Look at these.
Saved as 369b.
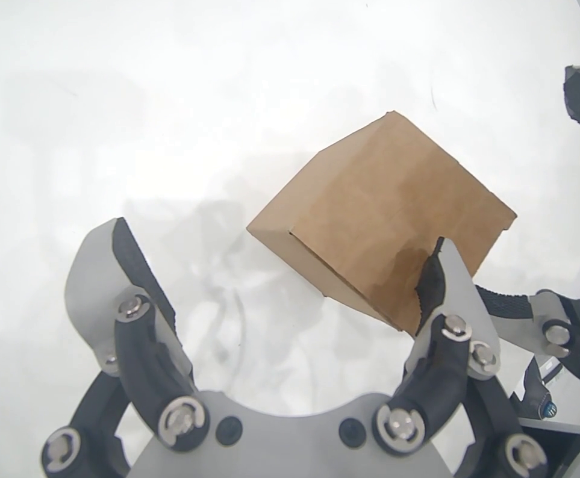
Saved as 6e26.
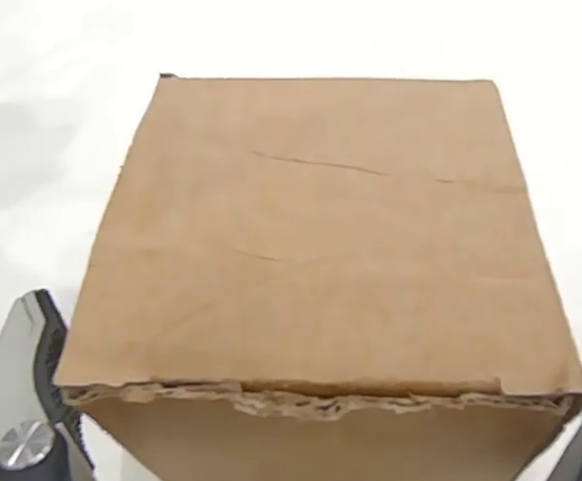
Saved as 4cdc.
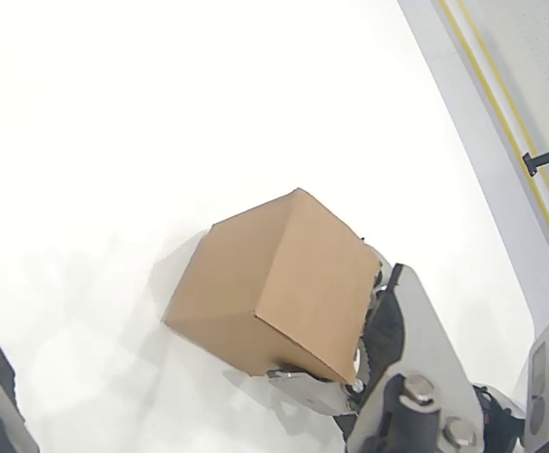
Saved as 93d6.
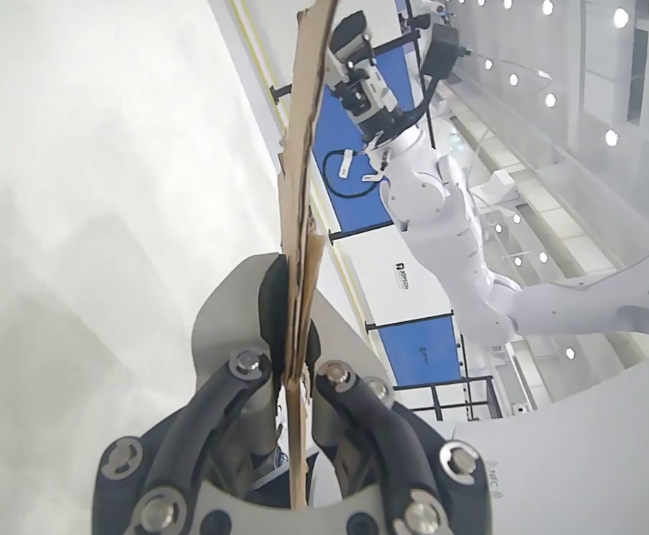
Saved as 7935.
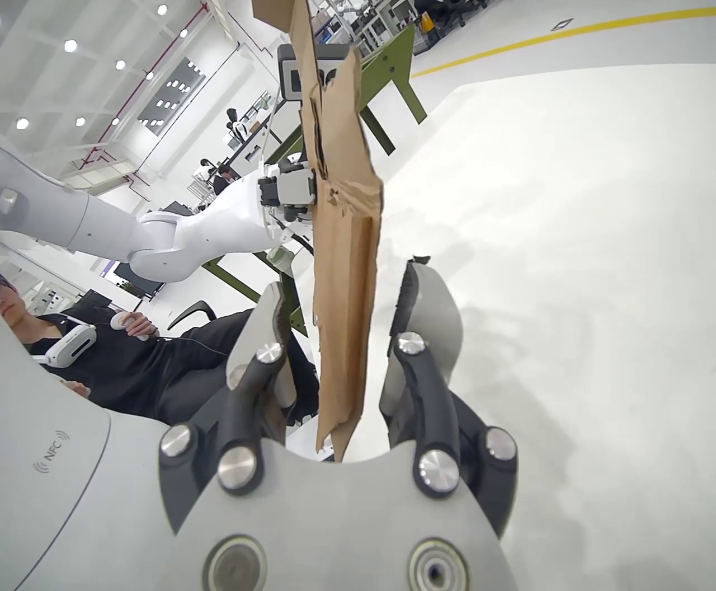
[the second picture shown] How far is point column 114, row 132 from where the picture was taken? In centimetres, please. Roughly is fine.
25 centimeters
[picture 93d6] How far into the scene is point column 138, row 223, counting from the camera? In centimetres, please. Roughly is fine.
26 centimeters
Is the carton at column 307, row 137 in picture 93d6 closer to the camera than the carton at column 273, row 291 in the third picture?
yes
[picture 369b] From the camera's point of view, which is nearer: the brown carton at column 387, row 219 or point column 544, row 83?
the brown carton at column 387, row 219
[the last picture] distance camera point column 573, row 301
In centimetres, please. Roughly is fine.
22 centimeters
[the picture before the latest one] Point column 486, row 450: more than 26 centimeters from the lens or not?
yes
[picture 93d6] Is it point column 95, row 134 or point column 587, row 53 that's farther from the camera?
point column 587, row 53
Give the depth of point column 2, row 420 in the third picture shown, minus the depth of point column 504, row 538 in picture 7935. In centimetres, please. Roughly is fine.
-11 centimeters
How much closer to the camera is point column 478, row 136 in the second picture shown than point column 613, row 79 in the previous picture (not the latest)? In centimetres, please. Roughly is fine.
458 centimeters
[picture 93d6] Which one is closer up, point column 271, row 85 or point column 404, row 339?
point column 271, row 85
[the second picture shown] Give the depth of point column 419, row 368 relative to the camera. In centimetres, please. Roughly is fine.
8 centimeters
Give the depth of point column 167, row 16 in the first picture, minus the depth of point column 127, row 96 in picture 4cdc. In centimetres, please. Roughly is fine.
-10 centimeters
